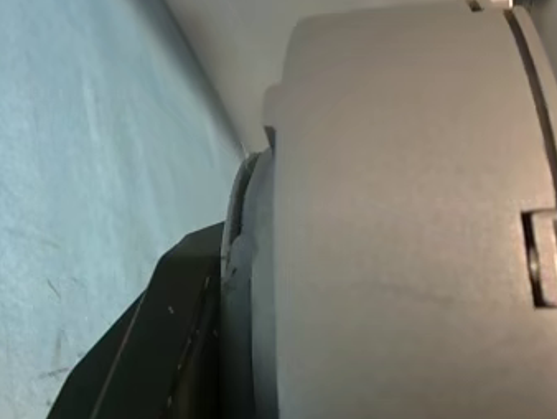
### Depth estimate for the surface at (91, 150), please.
around 13 inches

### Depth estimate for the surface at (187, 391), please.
around 3 inches

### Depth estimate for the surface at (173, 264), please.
around 3 inches

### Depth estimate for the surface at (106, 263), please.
around 12 inches

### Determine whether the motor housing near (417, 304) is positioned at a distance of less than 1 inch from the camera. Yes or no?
no

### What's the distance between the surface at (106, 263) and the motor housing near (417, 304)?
around 10 inches

